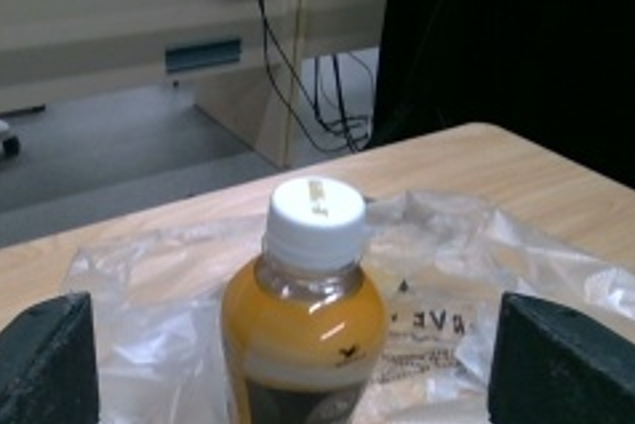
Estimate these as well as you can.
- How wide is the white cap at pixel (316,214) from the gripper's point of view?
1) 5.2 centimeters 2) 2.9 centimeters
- 2) 2.9 centimeters
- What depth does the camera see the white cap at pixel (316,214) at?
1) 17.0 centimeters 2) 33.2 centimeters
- 1) 17.0 centimeters
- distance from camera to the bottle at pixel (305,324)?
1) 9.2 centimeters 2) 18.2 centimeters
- 2) 18.2 centimeters
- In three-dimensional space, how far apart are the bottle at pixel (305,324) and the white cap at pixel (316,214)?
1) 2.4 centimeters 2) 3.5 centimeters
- 2) 3.5 centimeters
